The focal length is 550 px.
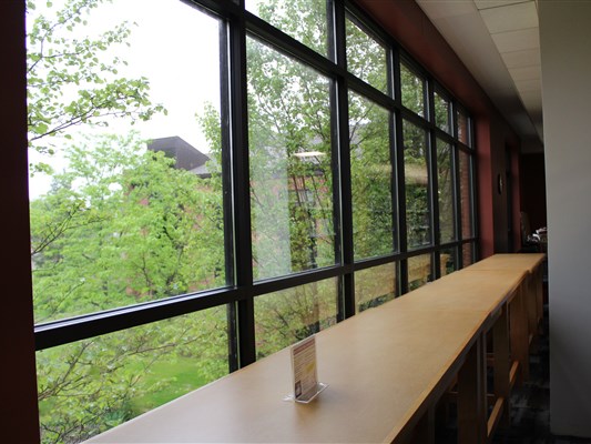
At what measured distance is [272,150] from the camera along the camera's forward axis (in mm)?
3082

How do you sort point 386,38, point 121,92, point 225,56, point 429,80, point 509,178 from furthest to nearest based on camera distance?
point 509,178 → point 429,80 → point 386,38 → point 225,56 → point 121,92

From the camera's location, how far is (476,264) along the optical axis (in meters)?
4.91

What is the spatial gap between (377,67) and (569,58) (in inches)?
79.2

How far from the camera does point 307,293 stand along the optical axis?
3376 millimetres

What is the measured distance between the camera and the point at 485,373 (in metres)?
2.47

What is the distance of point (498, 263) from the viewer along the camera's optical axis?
4830 millimetres

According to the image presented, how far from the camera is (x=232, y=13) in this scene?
2.65 meters

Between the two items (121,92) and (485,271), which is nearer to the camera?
(121,92)

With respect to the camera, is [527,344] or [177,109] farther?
[527,344]

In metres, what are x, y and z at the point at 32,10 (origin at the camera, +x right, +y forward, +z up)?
(-0.83, 1.75, 0.67)

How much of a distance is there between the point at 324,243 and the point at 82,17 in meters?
2.12

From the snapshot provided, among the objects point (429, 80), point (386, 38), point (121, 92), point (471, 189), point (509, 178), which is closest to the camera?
point (121, 92)

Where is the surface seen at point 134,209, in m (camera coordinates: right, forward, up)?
(-0.62, 2.13, 0.05)

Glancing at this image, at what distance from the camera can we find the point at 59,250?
1.81m

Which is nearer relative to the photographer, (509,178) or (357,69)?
(357,69)

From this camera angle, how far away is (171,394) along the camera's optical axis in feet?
7.38

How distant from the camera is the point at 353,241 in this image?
3.99 metres

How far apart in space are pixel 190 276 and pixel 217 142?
656mm

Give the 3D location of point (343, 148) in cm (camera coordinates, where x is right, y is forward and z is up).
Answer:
(34, 385, 52)

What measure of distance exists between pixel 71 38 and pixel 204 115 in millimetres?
743

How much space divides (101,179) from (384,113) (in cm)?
328

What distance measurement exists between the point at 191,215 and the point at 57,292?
75 centimetres
